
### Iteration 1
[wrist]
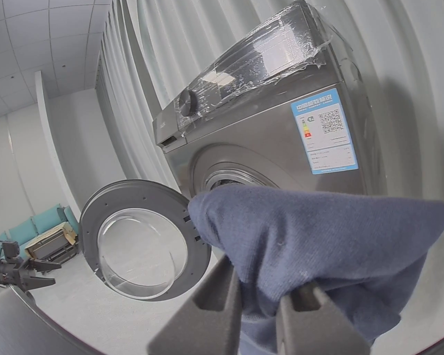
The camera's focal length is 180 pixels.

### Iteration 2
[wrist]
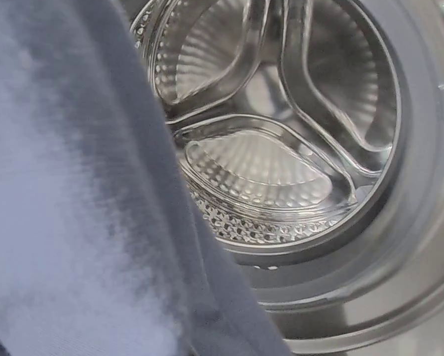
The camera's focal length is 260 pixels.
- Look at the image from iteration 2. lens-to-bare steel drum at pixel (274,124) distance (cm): 46.9
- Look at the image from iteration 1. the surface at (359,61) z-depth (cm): 46.9
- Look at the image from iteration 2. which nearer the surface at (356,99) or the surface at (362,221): surface at (362,221)
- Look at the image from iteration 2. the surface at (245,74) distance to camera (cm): 44.0
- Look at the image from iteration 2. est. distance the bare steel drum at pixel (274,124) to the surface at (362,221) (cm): 26.6
